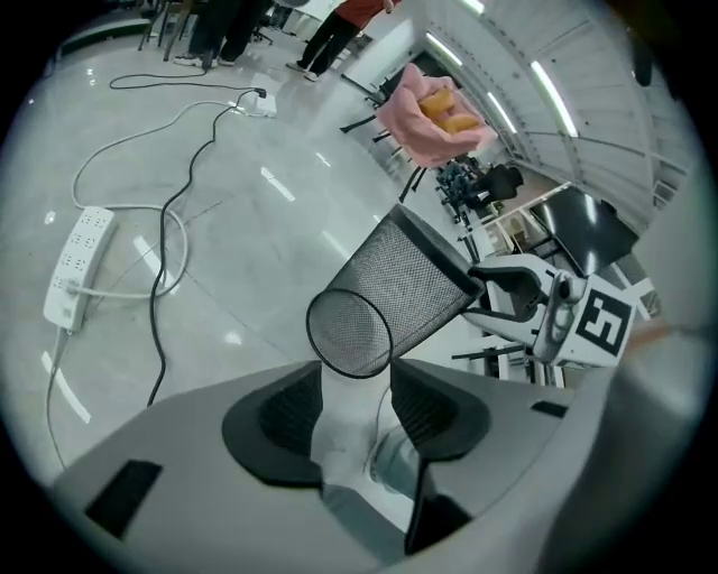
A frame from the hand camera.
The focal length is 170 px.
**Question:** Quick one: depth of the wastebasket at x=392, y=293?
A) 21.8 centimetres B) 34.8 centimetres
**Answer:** A) 21.8 centimetres

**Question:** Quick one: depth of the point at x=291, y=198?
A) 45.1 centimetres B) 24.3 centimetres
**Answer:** A) 45.1 centimetres

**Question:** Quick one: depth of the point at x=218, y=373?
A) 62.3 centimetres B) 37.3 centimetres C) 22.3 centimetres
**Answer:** C) 22.3 centimetres

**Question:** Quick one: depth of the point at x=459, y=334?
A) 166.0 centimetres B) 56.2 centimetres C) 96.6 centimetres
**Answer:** C) 96.6 centimetres

